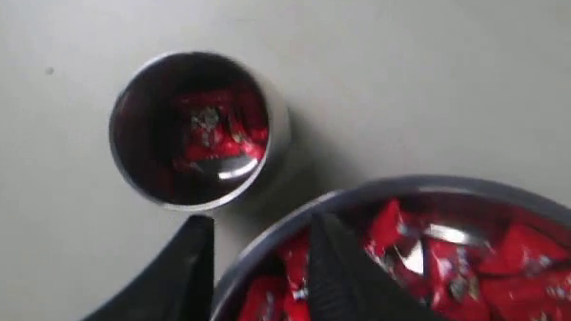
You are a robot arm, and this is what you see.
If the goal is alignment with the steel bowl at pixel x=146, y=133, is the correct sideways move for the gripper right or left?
left
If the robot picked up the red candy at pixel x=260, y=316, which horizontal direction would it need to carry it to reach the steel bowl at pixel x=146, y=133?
left
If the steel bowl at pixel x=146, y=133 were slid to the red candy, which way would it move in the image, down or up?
down
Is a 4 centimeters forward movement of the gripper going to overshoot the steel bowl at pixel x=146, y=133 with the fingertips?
nope
